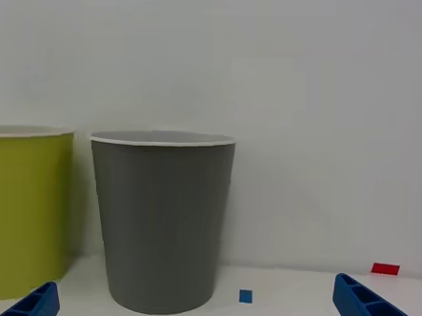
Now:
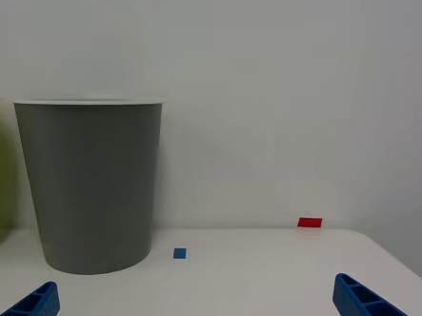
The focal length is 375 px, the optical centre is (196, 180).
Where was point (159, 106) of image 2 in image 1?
[232, 146]
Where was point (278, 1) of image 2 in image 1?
[361, 34]
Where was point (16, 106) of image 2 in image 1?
[93, 142]
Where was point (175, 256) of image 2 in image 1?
[241, 299]
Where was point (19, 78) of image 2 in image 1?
[94, 110]
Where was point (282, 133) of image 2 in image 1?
[359, 173]
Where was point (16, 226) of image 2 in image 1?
[82, 251]
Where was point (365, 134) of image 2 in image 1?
out of view
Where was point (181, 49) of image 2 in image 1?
[254, 84]
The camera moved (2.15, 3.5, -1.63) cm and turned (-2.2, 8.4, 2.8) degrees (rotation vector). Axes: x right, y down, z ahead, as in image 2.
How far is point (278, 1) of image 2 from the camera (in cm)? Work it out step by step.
Match in image 1: (361, 34)
Lens distortion: small
With the camera's turn undone = (361, 34) rotated by (2.2, -8.4, -2.8) degrees = (294, 19)
Shift in y = 19 - 1 = 18 px
Pixels from centre = 19 - 180 = -161 px
Depth = (focal length × move down - pixels from centre × move ahead) / shift = (375 × 3.5 - (-161) × (-1.63)) / 18 = (1312.5 - 262.43) / 18 = 1050.07 / 18 = 58.3 cm
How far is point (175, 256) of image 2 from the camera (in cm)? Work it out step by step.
Match in image 1: (241, 299)
Lens distortion: small
With the camera's turn undone = (241, 299) rotated by (2.2, -8.4, -2.8) degrees = (191, 282)
Shift in y = 282 - 256 = 26 px
Pixels from centre = 282 - 180 = 102 px
Depth = (focal length × move down - pixels from centre × move ahead) / shift = (375 × 3.5 - 102 × (-1.63)) / 26 = (1312.5 - (-166.26)) / 26 = 1478.76 / 26 = 56.9 cm
